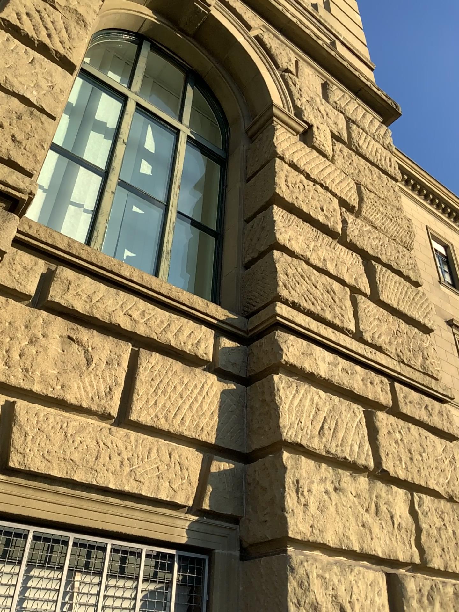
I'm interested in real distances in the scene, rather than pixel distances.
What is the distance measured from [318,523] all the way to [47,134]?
8.52ft

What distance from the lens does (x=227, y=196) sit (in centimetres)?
465

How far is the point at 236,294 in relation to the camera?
12.7ft

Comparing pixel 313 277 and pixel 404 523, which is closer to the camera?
pixel 404 523

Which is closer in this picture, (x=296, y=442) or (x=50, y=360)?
(x=50, y=360)

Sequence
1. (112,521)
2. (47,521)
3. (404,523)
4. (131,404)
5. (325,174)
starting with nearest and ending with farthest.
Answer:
(47,521), (112,521), (131,404), (404,523), (325,174)

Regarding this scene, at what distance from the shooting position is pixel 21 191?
2.58 meters

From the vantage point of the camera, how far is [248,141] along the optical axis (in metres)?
4.84

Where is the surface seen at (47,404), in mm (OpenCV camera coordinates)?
(-884, 510, 2484)

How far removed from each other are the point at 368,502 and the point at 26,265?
238cm

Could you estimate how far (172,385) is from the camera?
2979 millimetres

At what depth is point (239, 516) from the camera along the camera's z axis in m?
2.86

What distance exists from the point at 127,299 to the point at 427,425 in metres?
2.44

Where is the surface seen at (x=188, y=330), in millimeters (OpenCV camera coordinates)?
(-251, 190, 3209)

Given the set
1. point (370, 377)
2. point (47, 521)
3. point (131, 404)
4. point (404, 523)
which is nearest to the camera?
point (47, 521)

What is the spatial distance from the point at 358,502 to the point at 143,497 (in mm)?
1269

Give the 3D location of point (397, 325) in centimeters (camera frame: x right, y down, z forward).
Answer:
(141, 21, 427)

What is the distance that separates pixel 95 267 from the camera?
118 inches

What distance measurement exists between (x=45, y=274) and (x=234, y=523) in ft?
5.70

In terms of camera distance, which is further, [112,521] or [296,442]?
[296,442]

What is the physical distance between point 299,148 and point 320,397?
2484 millimetres

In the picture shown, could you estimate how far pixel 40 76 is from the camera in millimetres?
3002

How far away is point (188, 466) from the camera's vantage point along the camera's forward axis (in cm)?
281
